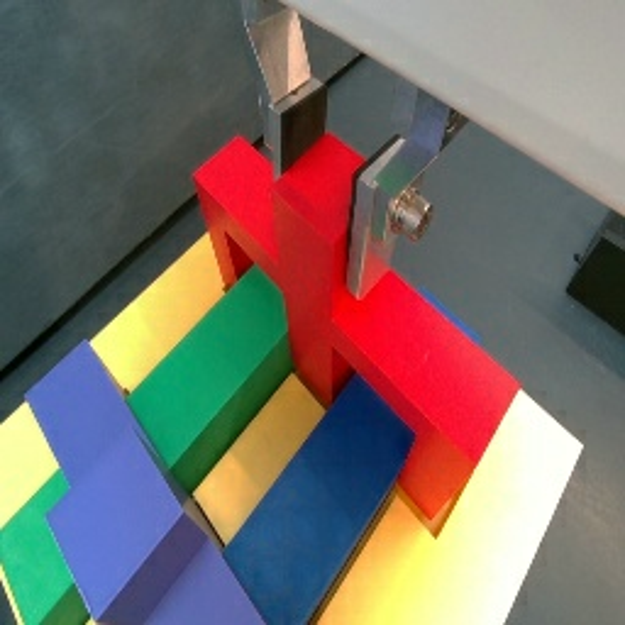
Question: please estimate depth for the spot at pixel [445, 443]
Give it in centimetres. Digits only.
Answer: 13.5

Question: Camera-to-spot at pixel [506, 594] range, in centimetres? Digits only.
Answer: 16.6

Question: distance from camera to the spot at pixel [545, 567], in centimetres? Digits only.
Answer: 21.8

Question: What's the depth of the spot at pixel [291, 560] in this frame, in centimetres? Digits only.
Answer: 14.7

